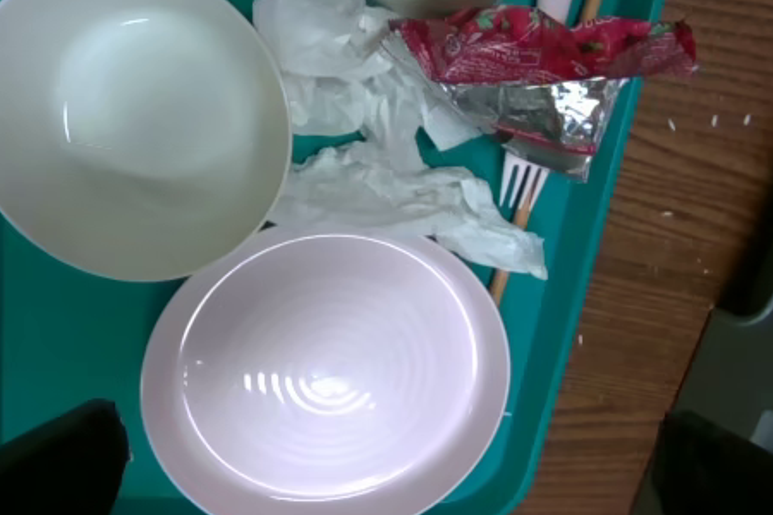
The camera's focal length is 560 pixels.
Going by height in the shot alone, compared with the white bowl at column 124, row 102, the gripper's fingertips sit lower.
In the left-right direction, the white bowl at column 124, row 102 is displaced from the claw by 4.6 in left.
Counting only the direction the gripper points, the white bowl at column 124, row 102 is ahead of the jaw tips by 6.8 in.
